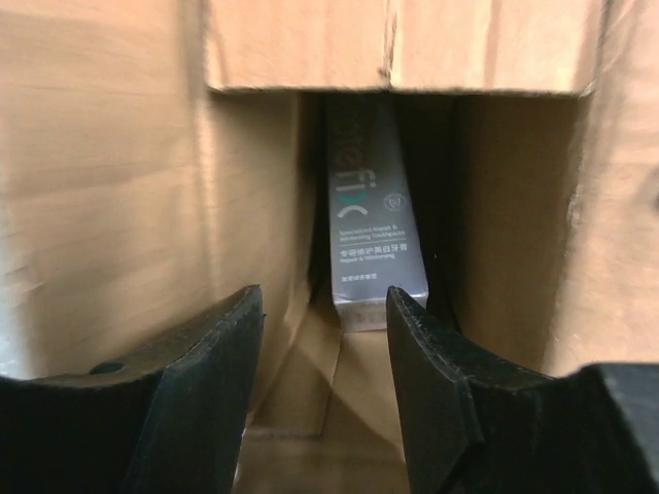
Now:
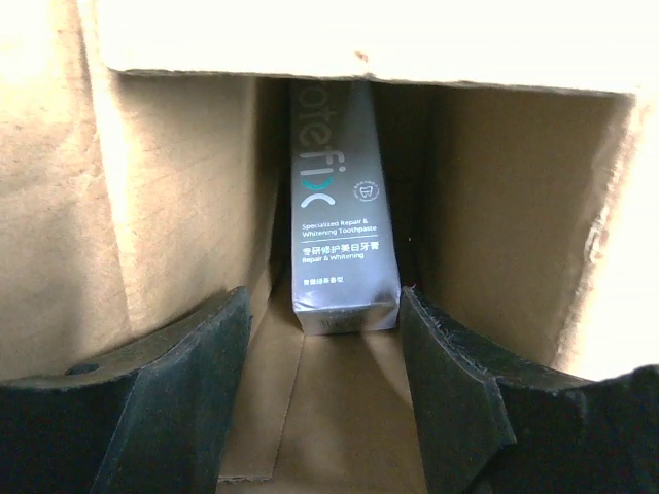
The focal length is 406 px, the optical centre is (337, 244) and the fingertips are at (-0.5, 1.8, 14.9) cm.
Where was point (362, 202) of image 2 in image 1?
[392, 211]
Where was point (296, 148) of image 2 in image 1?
[332, 169]
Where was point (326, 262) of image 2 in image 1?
[362, 262]
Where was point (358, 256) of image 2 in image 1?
[390, 256]
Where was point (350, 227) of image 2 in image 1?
[381, 233]
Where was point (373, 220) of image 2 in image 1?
[401, 226]
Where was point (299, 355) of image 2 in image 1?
[339, 340]
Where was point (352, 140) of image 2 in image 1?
[381, 159]
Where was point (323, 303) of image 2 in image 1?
[360, 296]
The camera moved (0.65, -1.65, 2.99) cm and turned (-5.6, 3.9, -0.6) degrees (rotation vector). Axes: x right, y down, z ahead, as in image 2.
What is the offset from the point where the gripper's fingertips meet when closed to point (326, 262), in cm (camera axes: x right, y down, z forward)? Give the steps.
In image 1: (362, 262)
Lens distortion: small
With the camera's turn undone = (362, 262) rotated by (5.6, -3.9, 0.6) degrees = (334, 222)
Parallax in y = 222 − 262 = -40 px
Pixels from centre = 222 − 244 = -22 px
Depth = (focal length × move down − pixels from centre × move ahead) / parallax = (406 × (-1.65) − (-22) × 2.99) / (-40) = (-669.9 − (-65.78)) / (-40) = -604.12 / (-40) = 15.1 cm
Right of the camera = (x − centre x) × depth / focal length = (326 − 337) × 15.1 / 406 = -0.4 cm
Down from the camera = (y − centre y) × depth / focal length = (262 − 244) × 15.1 / 406 = 0.7 cm
Offset = (right, down, depth) − fingertips = (-0.4, 0.7, 15.1) − (-0.5, 1.8, 14.9) = (0.1, -1.1, 0.2) cm
Between the fingers? maybe
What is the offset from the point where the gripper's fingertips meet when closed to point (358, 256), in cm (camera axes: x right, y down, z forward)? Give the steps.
In image 1: (390, 256)
Lens distortion: small
With the camera's turn undone = (390, 256) rotated by (5.6, -3.9, 0.6) degrees = (362, 217)
Parallax in y = 217 − 256 = -39 px
Pixels from centre = 217 − 244 = -27 px
Depth = (focal length × move down − pixels from centre × move ahead) / parallax = (406 × (-1.65) − (-27) × 2.99) / (-39) = (-669.9 − (-80.73)) / (-39) = -589.17 / (-39) = 15.1 cm
Right of the camera = (x − centre x) × depth / focal length = (358 − 337) × 15.1 / 406 = 0.8 cm
Down from the camera = (y − centre y) × depth / focal length = (256 − 244) × 15.1 / 406 = 0.4 cm
Offset = (right, down, depth) − fingertips = (0.8, 0.4, 15.1) − (-0.5, 1.8, 14.9) = (1.3, -1.4, 0.2) cm
Between the fingers? maybe
